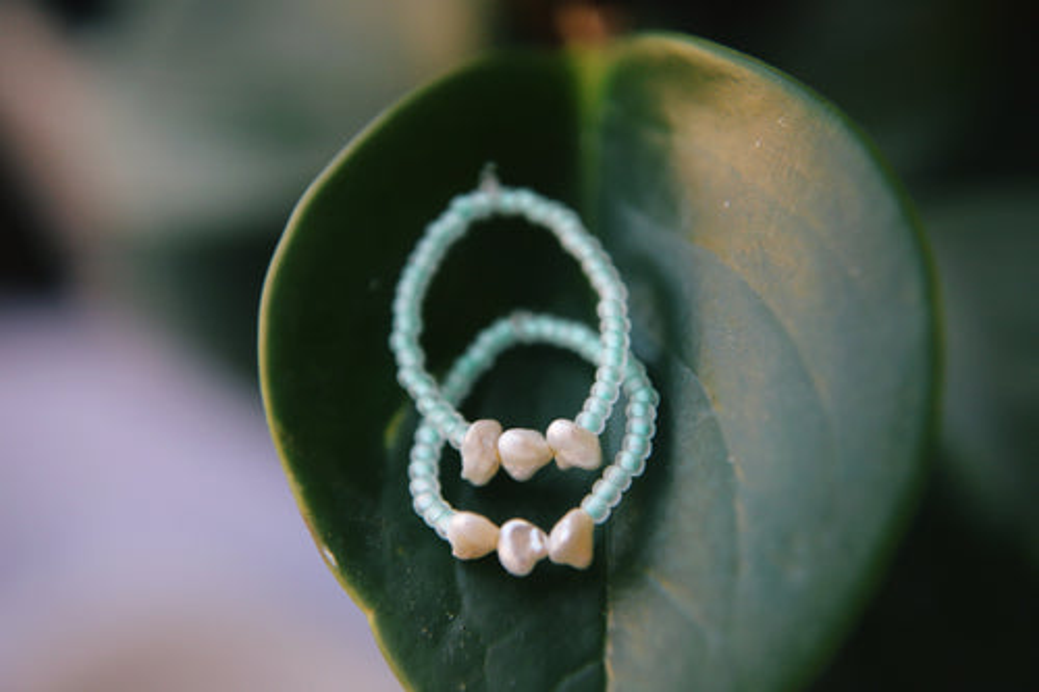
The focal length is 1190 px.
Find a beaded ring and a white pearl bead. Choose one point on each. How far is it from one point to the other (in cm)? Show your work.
Beaded ring: at (487, 431), depth: about 8.5 cm
White pearl bead: at (481, 451), depth: about 8.5 cm
Difference in the image plane: about 0.2 cm
Depth difference = 8.5 - 8.5 = 0.0 cm
Total distance = sqrt(difference in the image plane^2 + depth difference^2) = sqrt(0.2^2 + 0.0^2) = 0.2 cm
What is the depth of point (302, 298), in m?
0.083
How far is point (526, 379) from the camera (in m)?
0.094
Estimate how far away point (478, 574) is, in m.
0.082
